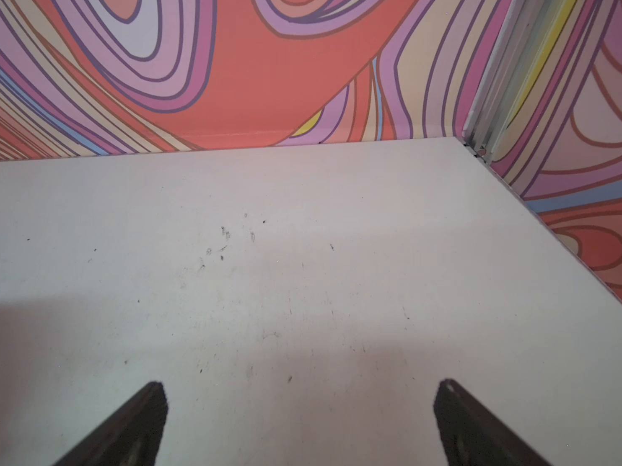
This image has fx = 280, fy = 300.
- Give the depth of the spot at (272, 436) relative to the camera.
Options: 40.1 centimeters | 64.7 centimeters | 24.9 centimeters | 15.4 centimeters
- 15.4 centimeters
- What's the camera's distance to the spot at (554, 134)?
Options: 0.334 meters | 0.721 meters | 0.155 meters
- 0.334 meters
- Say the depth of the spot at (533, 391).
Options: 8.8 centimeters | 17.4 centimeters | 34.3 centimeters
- 17.4 centimeters
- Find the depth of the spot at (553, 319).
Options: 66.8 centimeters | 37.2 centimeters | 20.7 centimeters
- 20.7 centimeters
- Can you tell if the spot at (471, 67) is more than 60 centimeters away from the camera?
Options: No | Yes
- No
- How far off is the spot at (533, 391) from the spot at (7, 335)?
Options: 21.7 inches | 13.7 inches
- 13.7 inches
